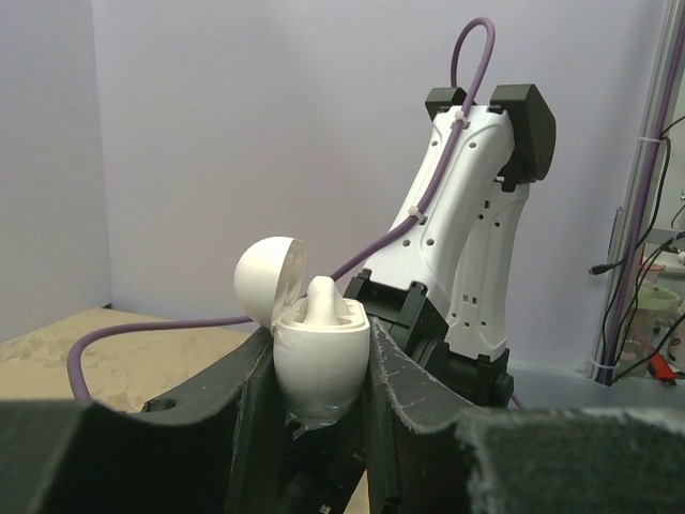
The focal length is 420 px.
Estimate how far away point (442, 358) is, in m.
0.29
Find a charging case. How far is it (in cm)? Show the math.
Pixel: (319, 329)
Edges: (271, 238), (348, 409)
Size in pixels = √((348 − 271)² + (409 − 238)²) = 188 px
Physical size ≈ 5.6 cm
Depth = focal length × physical size / size in pixels = 420 × 5.6 / 188 = 12.5 cm
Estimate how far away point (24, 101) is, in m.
0.71
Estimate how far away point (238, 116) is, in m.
0.81
